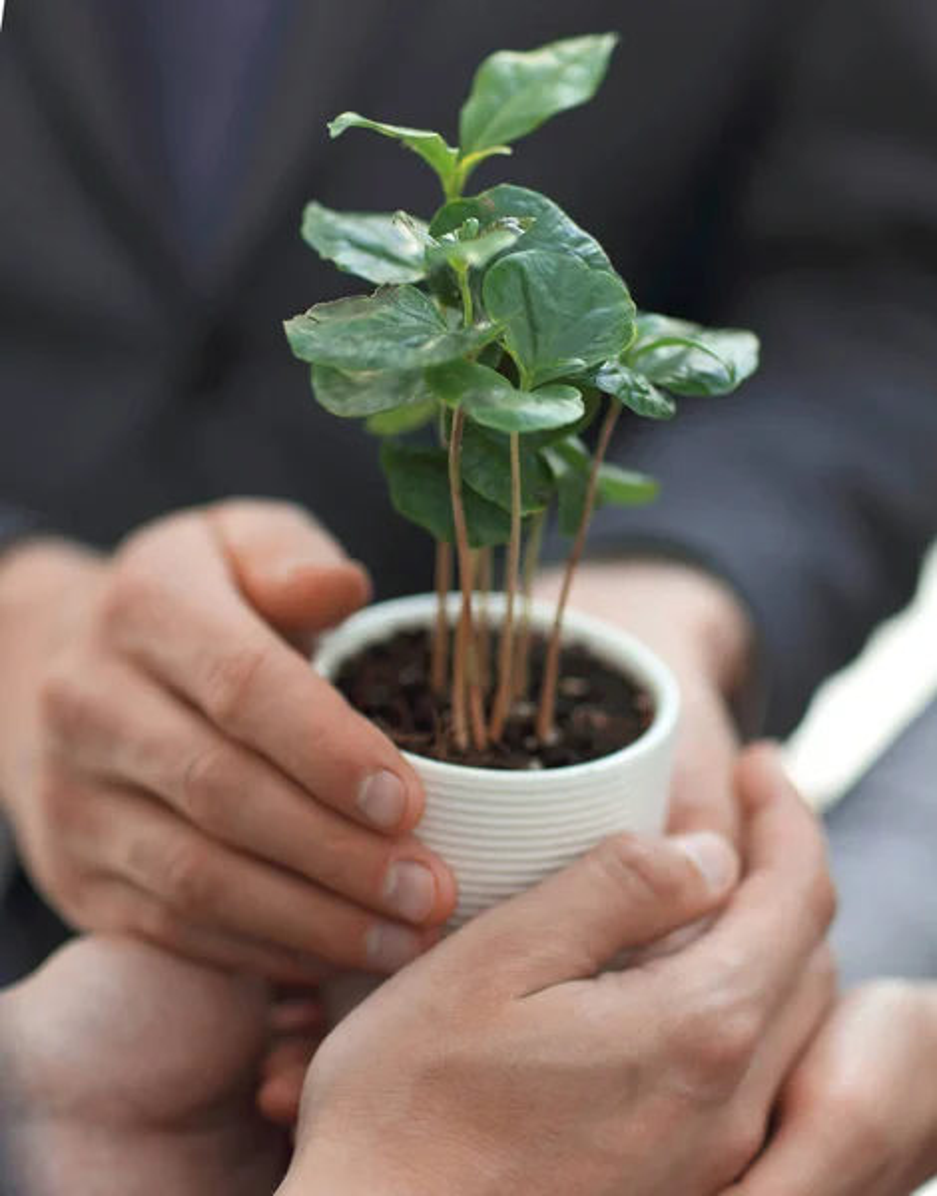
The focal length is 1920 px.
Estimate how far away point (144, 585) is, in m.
0.447
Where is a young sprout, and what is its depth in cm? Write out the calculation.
Location: (495, 369)
Edges: (489, 58), (501, 734)
Size in the image = √((501 − 489)² + (734 − 58)²) = 676 px
Real size ≈ 12.7 cm
Depth = focal length × real size ÷ size in the image = 1920 × 12.7 ÷ 676 = 36.1 cm
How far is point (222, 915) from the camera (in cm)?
42.0
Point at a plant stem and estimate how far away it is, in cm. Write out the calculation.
Location: (465, 614)
Edges: (457, 411), (465, 750)
Size in the image = √((465 − 457)² + (750 − 411)²) = 339 px
Real size ≈ 7.3 cm
Depth = focal length × real size ÷ size in the image = 1920 × 7.3 ÷ 339 = 41.3 cm
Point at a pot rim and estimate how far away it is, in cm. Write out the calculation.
Location: (541, 618)
Edges: (325, 638), (676, 710)
Size in the image = √((676 − 325)² + (710 − 638)²) = 358 px
Real size ≈ 8.4 cm
Depth = focal length × real size ÷ size in the image = 1920 × 8.4 ÷ 358 = 45.1 cm
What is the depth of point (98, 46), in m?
0.549
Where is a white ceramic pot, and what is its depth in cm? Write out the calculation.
Location: (531, 802)
Edges: (323, 646), (658, 830)
Size in the image = √((658 − 323)² + (830 − 646)²) = 382 px
Real size ≈ 7.9 cm
Depth = focal length × real size ÷ size in the image = 1920 × 7.9 ÷ 382 = 39.7 cm
